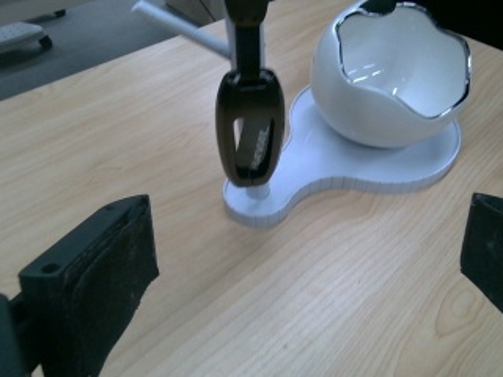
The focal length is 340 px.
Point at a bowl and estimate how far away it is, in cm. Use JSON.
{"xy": [389, 74], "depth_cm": 33.5}
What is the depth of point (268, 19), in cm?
51.2
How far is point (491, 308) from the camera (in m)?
0.233
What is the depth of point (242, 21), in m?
0.158
